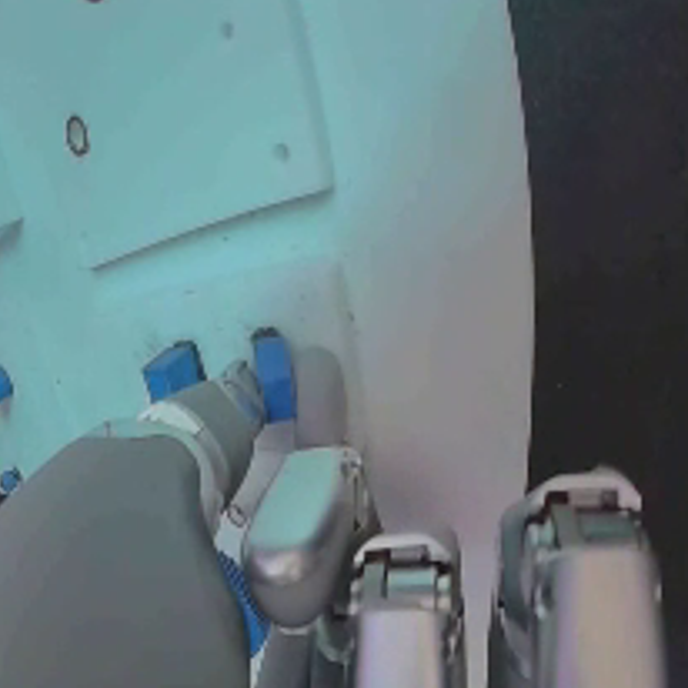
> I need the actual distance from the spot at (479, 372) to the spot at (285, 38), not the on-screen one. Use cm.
Around 9.0 centimeters
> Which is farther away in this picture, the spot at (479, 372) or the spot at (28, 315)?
The spot at (28, 315)
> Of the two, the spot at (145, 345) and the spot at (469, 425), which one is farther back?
The spot at (145, 345)
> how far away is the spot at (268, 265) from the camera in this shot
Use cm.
Around 14.0 centimeters
